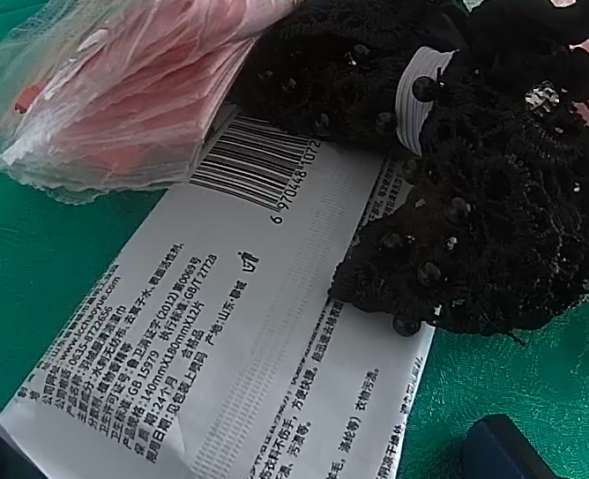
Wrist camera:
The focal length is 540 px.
### In three-dimensional space, how far apart are the white printed packet seen at (x=223, y=389) and the surface at (x=346, y=53)? I need it in cm. Number only. Answer unknown if you can't see it.
8.3

### please estimate depth for the surface at (x=205, y=295)
I need it in cm. Number only.
10.9

